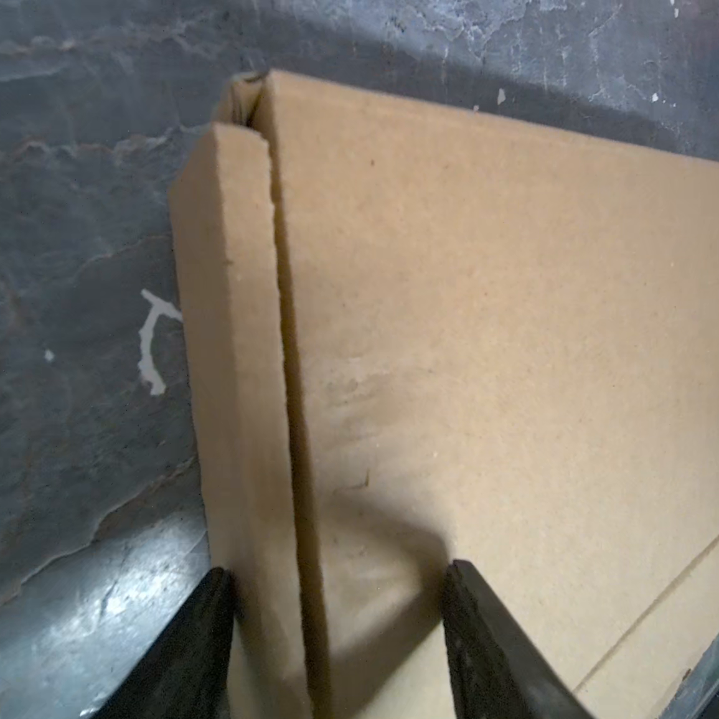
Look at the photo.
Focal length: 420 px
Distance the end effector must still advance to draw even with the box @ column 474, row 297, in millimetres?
The box @ column 474, row 297: 30 mm.

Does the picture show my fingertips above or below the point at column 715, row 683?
The fingertips appear above the point at column 715, row 683 in the picture.

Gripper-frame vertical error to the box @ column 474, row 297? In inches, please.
You'd move 2.2 in up.

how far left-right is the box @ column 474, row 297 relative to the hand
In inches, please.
Looks like 1.3 in right.

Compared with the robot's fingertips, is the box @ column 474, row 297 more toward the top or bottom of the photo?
The box @ column 474, row 297 is closer to the top edge than the robot's fingertips.

